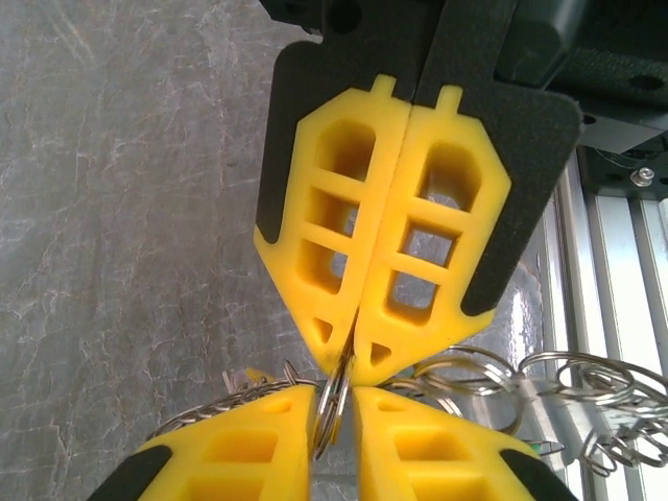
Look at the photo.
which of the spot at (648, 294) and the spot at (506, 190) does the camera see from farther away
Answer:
spot at (648, 294)
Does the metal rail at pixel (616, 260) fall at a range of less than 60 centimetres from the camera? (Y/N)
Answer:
Y
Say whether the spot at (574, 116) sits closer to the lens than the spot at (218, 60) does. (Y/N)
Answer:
Y
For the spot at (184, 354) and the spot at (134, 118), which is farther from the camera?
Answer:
spot at (134, 118)
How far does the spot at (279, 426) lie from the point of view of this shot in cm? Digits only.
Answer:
7.1
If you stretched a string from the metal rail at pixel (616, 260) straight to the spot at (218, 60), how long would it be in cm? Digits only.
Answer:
36.7
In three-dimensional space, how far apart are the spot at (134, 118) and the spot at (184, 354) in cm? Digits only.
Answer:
22.0
